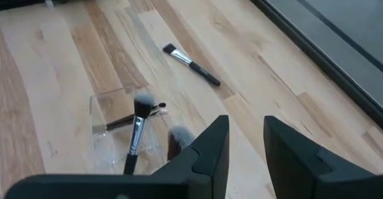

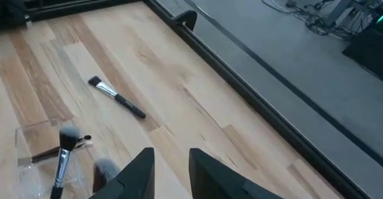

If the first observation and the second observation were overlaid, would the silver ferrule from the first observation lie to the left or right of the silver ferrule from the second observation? right
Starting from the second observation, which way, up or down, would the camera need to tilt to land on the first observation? down
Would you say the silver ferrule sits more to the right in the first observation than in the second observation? yes
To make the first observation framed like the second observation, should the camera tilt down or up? up
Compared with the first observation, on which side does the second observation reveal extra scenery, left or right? right
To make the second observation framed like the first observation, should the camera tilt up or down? down
